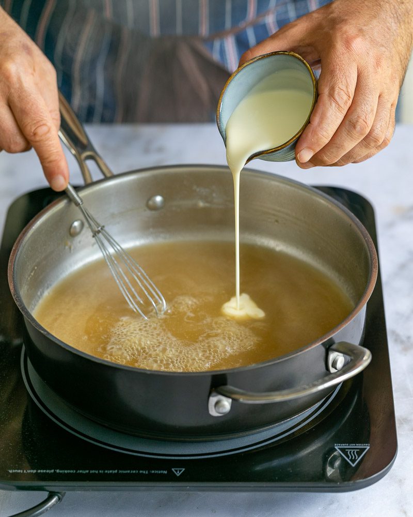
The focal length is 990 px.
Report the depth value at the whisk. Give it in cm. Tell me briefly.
The depth is 84.3 cm.
